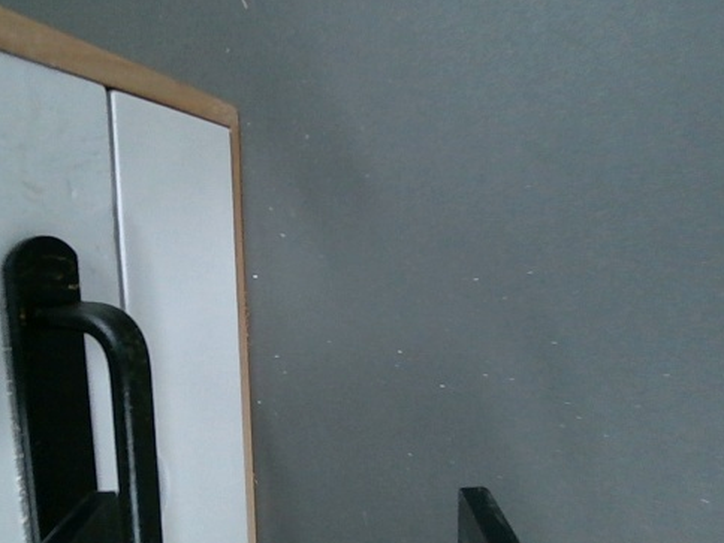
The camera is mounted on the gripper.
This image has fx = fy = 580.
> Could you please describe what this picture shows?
A white panelled board with wooden edging and a black handle sits against a plain grey surface dotted with small pale specks, with dark gripper tips at the bottom edge.
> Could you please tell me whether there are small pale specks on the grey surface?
Yes, there are.
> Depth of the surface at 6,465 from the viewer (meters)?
0.158 metres.
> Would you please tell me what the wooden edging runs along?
The edge of the white panels
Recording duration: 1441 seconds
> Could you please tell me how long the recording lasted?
1441 seconds
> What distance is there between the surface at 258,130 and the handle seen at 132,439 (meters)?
0.202 metres.
